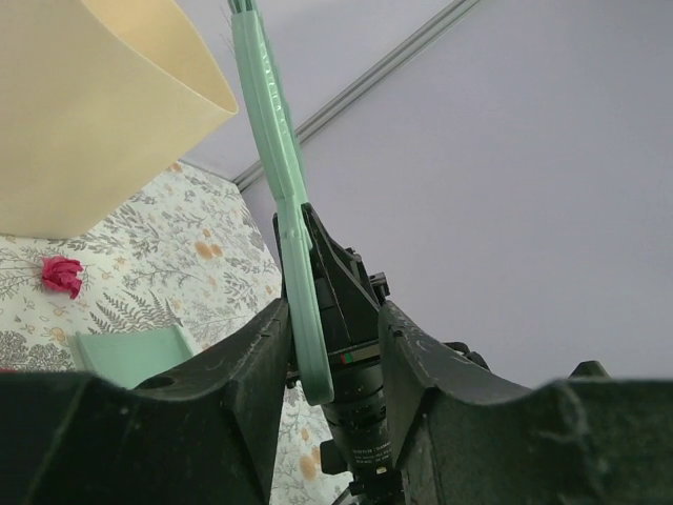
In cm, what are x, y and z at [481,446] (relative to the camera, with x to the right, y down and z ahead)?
(1.8, 2.4, 5.1)

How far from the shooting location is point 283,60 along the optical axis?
2.586ft

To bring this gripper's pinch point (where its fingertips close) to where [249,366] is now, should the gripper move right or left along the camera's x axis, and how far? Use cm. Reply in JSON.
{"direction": "left", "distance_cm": 1.7}

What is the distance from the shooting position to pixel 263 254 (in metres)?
0.937

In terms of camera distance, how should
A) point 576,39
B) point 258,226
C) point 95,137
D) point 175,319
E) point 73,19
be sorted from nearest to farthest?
point 73,19
point 95,137
point 175,319
point 576,39
point 258,226

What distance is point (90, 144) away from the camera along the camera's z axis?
0.368 metres

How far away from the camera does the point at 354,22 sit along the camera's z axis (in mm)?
798

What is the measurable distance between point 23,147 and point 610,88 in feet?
3.054

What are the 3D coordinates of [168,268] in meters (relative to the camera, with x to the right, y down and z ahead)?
(-0.259, 0.019, 0.626)

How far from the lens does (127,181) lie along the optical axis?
1.456 ft

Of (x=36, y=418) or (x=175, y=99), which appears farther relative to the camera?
(x=175, y=99)

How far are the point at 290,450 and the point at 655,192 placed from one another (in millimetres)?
777

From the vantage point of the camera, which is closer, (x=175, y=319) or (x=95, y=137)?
(x=95, y=137)

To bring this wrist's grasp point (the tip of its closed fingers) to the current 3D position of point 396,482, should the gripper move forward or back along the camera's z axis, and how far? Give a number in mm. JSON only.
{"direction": "forward", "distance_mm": 152}

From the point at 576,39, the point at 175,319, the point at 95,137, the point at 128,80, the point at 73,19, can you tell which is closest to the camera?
the point at 73,19

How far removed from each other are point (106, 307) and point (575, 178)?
822mm

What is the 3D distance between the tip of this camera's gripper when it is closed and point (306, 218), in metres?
0.061

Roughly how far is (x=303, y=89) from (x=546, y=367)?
75.3 cm

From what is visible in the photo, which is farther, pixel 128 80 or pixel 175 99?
pixel 175 99

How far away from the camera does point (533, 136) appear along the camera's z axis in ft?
2.690

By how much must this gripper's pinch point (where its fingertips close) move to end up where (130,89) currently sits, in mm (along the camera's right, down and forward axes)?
(-170, -157, 187)

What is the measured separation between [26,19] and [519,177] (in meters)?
0.792

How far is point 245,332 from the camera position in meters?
0.109

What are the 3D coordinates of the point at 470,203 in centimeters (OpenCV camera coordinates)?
(27.6, -11.0, 85.1)

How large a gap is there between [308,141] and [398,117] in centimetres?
22.7

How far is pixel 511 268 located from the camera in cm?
81.0

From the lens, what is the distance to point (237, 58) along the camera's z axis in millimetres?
147
